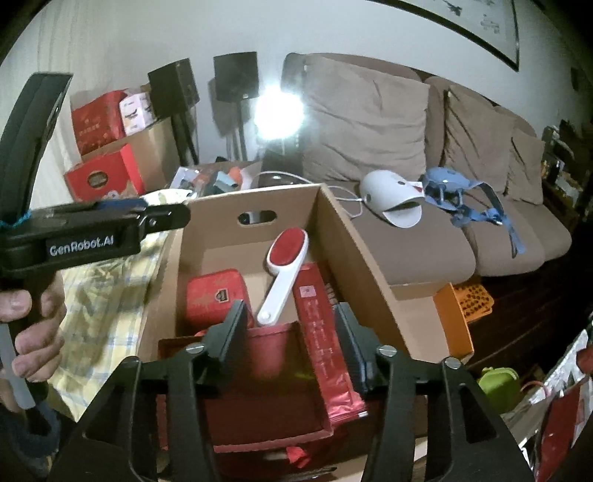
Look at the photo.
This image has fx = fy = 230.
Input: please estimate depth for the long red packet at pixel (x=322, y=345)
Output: Somewhere near 25.8 cm.
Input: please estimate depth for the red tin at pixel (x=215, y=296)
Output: Somewhere near 25.4 cm.
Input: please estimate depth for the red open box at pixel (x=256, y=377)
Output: Somewhere near 14.4 cm.
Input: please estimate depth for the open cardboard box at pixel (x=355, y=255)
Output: Somewhere near 26.0 cm.
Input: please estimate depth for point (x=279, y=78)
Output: Somewhere near 87.7 cm.
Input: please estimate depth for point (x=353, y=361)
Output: Somewhere near 7.7 cm.
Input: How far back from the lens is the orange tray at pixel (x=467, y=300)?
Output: It's roughly 71.7 cm from the lens.
